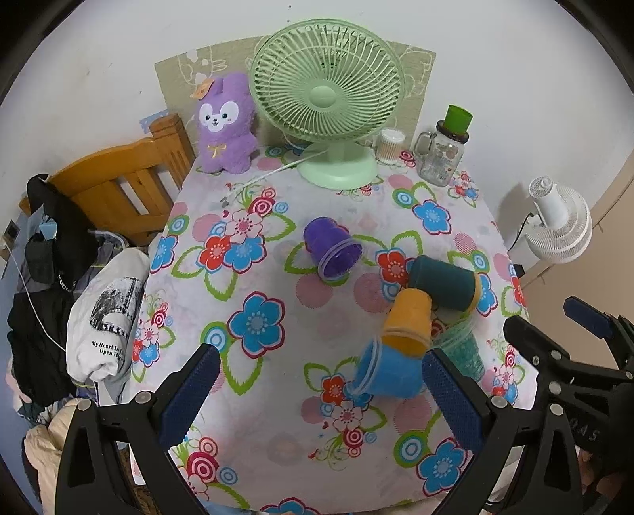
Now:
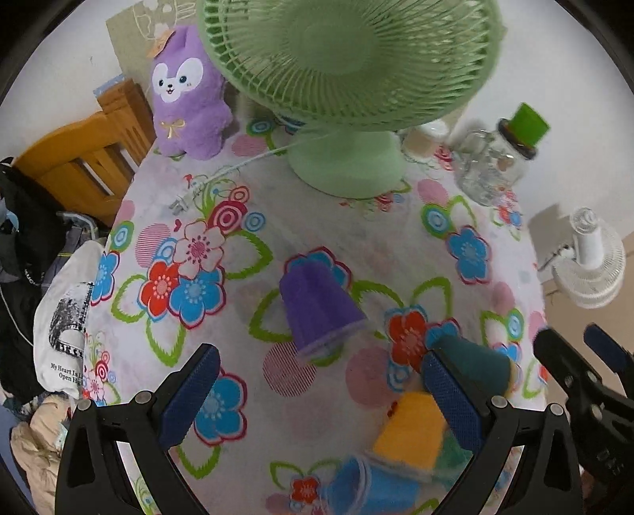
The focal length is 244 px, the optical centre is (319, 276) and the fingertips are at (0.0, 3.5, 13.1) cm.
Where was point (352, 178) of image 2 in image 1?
[342, 178]
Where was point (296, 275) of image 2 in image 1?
[315, 229]
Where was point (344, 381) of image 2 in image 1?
[353, 295]
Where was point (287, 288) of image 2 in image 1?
[309, 238]
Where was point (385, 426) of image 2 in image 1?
[387, 318]
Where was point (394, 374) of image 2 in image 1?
[387, 289]
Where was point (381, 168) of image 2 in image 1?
[362, 170]
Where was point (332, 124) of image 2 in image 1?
[327, 140]
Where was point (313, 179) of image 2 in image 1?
[317, 180]
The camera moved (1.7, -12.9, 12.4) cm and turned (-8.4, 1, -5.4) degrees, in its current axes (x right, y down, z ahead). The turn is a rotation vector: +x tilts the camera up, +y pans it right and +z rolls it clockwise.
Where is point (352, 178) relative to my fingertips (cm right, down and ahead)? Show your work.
Same point in image 1: (342, 178)
Lens distortion: too large to triangulate
Depth: about 29.9 cm
Right of the camera: about 4.3 cm
Down from the camera: about -12.7 cm
From the fingertips = (right, down, depth) - fingertips = (4.3, -12.7, 29.9) - (0.0, 3.5, 13.1) = (4.3, -16.2, 16.8) cm
Between the fingers? no
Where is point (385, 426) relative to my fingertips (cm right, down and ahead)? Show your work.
Same point in image 1: (387, 318)
Lens distortion: too large to triangulate
Depth: about 20.2 cm
Right of the camera: about 6.6 cm
Down from the camera: about 14.8 cm
From the fingertips = (right, down, depth) - fingertips = (6.6, 14.8, 20.2) - (0.0, 3.5, 13.1) = (6.6, 11.3, 7.1) cm
Between the fingers? no
